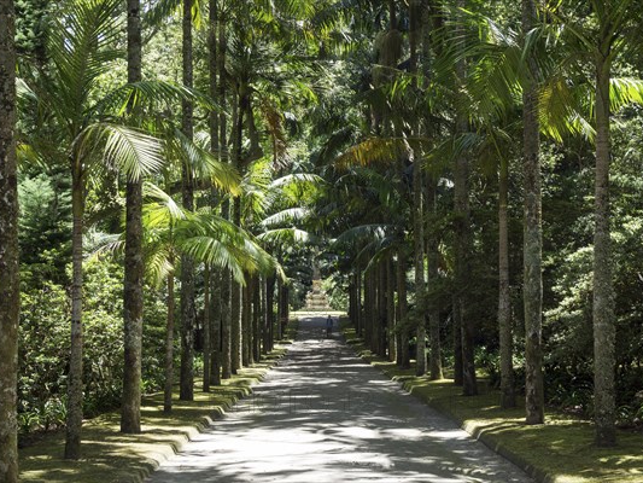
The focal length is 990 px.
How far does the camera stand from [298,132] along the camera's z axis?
3991 centimetres

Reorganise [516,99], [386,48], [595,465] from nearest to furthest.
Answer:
[595,465] → [516,99] → [386,48]

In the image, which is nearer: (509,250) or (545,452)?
(545,452)

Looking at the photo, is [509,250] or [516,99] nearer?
[516,99]

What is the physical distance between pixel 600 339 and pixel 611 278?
892 mm

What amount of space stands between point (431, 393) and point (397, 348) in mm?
15589

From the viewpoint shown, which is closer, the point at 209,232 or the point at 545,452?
the point at 545,452

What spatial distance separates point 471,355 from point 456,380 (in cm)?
398

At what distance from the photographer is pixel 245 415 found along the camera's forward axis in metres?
21.1

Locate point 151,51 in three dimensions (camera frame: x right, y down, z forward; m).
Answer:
(-6.19, -6.91, 36.07)

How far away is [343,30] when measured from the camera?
134ft

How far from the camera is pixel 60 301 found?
21.3 m

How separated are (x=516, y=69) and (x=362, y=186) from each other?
29.1 meters

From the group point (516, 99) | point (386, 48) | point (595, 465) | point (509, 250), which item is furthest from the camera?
point (386, 48)

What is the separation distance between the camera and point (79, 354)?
1331cm

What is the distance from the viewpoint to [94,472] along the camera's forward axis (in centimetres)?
1213

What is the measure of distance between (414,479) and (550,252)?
1260 cm

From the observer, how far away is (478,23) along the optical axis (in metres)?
15.7

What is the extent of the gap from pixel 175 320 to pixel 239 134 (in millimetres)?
6893

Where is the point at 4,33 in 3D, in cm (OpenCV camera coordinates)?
(-337, -221, 1053)

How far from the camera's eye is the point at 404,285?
38.7m

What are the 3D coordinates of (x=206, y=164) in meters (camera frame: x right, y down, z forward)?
(-1.82, -1.22, 15.74)

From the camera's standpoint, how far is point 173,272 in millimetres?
21330
